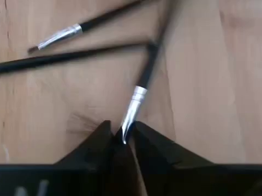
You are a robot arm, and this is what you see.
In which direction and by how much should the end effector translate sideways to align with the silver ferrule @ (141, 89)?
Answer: Around 0.4 in right.
